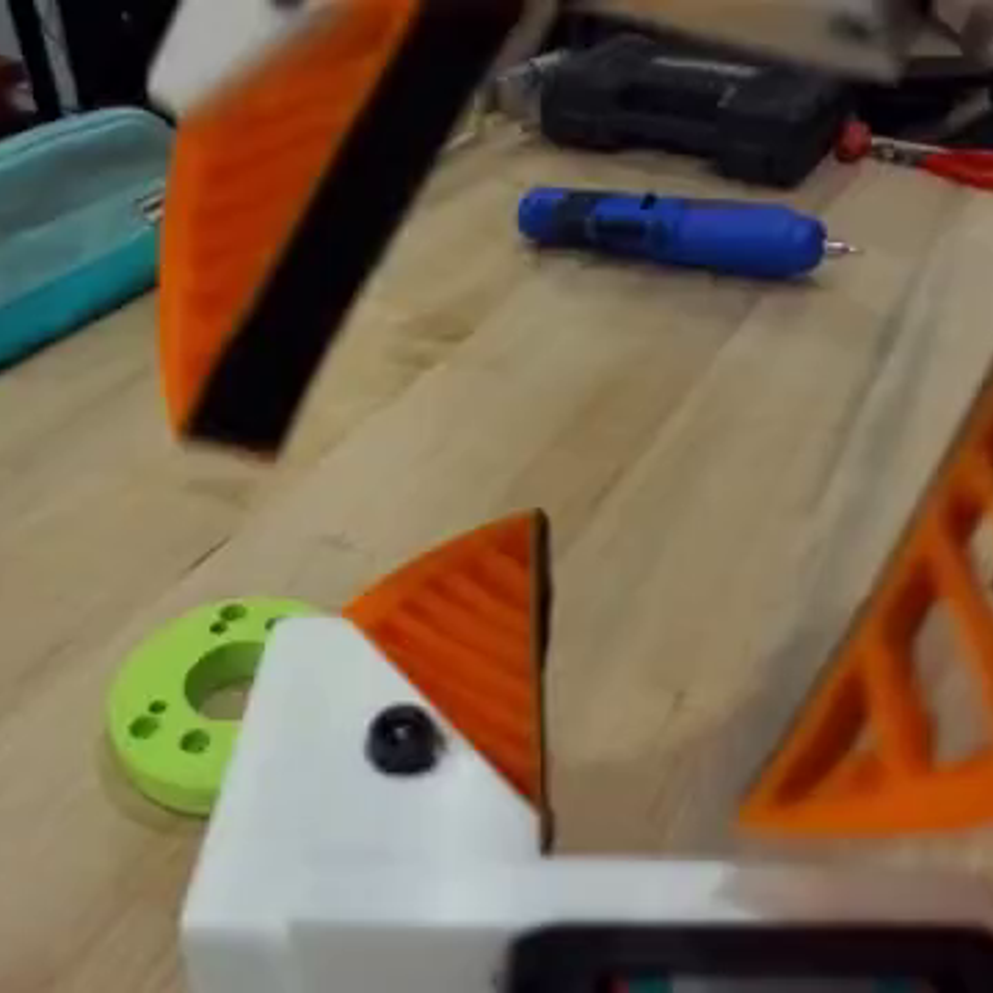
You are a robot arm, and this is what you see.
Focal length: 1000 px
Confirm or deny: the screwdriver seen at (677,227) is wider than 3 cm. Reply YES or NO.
YES

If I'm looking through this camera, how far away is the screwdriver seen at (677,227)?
0.657 m

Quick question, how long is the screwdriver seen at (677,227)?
0.209 m

